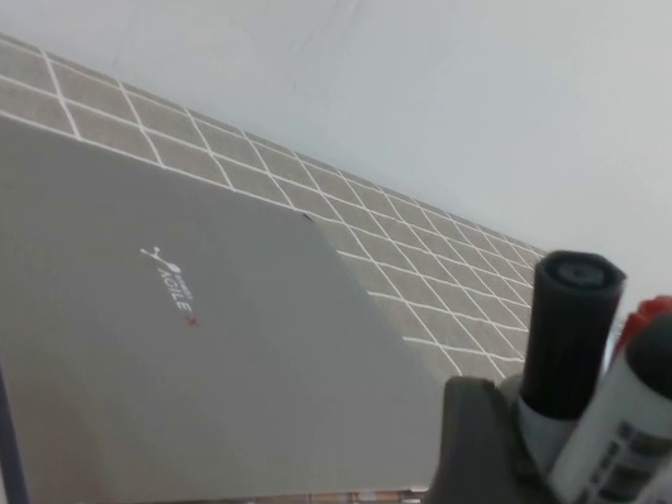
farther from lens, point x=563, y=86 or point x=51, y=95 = point x=563, y=86
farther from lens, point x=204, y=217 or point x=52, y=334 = point x=204, y=217
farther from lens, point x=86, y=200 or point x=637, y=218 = point x=637, y=218
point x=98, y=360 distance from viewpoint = 25.6 cm
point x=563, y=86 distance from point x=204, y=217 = 40.5 cm
